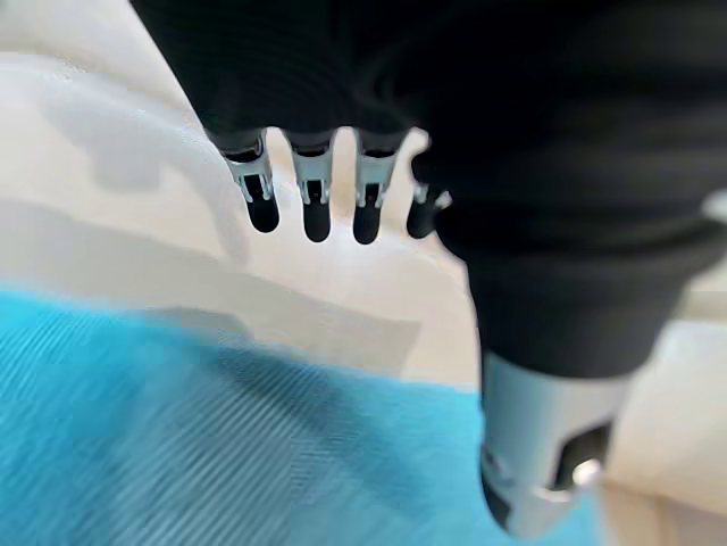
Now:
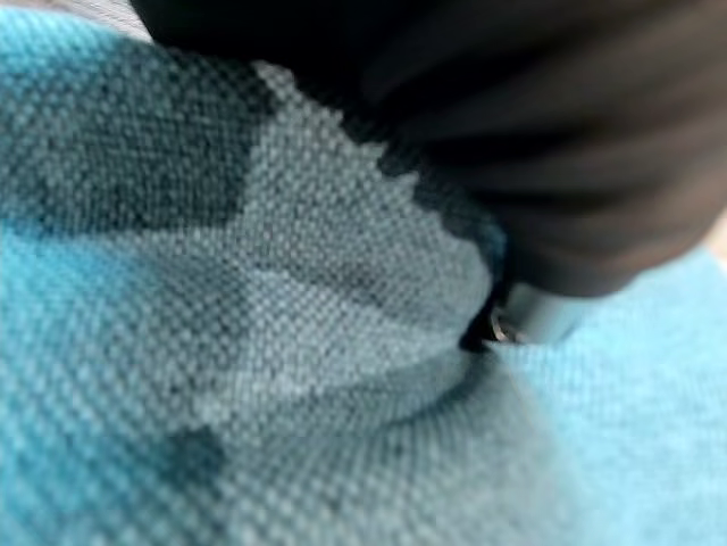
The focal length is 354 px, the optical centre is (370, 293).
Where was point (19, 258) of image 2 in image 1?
out of view
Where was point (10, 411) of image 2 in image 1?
out of view
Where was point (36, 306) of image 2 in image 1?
out of view
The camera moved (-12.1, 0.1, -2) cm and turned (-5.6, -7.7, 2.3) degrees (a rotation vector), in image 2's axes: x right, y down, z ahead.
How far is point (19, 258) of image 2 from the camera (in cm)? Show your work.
In image 1: out of view, so can't triangulate
Estimated depth ≈ 7.3 cm
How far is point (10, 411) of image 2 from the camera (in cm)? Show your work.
In image 1: out of view, so can't triangulate
Estimated depth ≈ 5.5 cm
